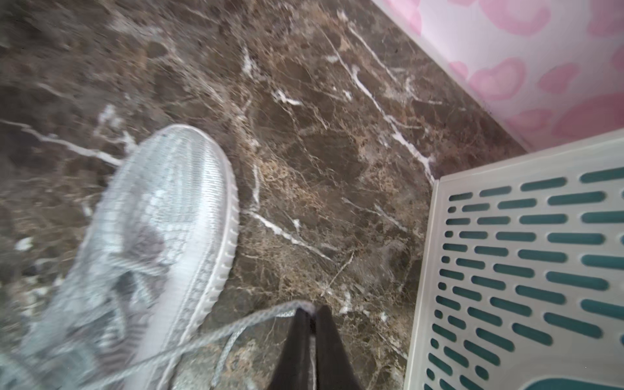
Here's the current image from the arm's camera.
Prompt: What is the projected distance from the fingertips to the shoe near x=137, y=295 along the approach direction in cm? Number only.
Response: 2.7

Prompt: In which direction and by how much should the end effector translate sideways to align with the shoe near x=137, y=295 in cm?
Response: left: 10.2

